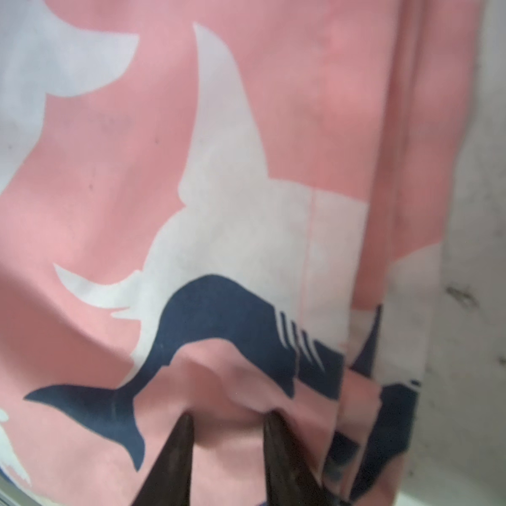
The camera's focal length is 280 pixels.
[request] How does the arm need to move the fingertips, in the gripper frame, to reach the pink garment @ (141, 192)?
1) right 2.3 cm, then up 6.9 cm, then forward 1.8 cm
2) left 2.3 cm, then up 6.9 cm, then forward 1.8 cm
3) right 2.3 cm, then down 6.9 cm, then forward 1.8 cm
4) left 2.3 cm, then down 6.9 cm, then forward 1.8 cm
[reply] 2) left 2.3 cm, then up 6.9 cm, then forward 1.8 cm
